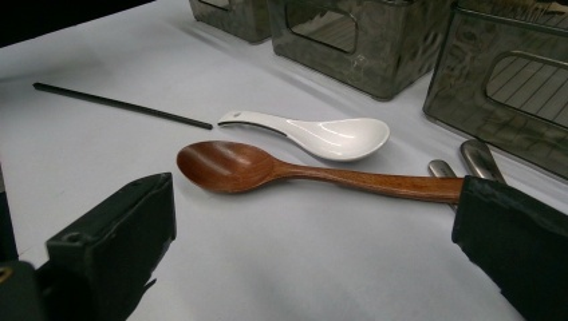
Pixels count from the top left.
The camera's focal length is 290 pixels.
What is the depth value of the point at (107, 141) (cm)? ~24.5 cm
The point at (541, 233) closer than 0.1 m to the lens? yes
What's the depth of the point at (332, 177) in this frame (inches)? ~6.9 in
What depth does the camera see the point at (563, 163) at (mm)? ~164 mm
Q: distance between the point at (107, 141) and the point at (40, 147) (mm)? ~61 mm
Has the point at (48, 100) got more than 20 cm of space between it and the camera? yes
